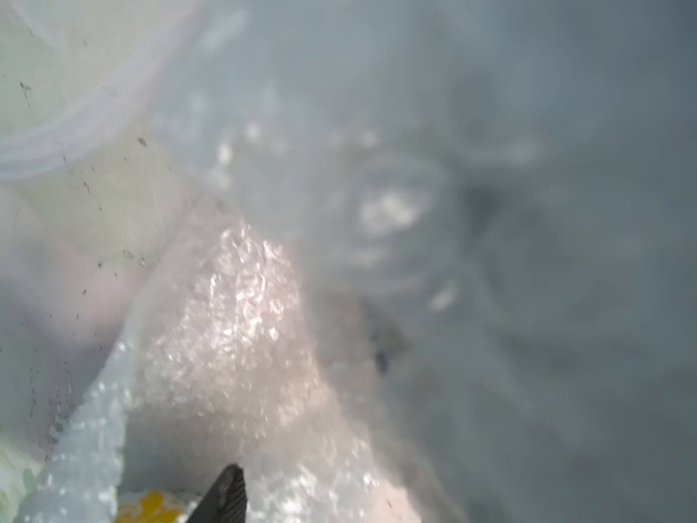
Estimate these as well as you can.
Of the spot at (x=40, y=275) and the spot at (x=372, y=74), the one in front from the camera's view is the spot at (x=372, y=74).
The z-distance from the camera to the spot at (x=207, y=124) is 12.3 centimeters.
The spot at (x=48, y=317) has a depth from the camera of 18.4 centimeters.
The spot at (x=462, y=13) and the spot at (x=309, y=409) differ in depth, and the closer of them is the spot at (x=462, y=13).
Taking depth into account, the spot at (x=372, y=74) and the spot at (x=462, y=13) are 2.6 centimeters apart.
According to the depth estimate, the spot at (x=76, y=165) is 14.9 centimeters from the camera.
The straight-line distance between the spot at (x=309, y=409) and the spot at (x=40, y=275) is 16.9 centimeters.
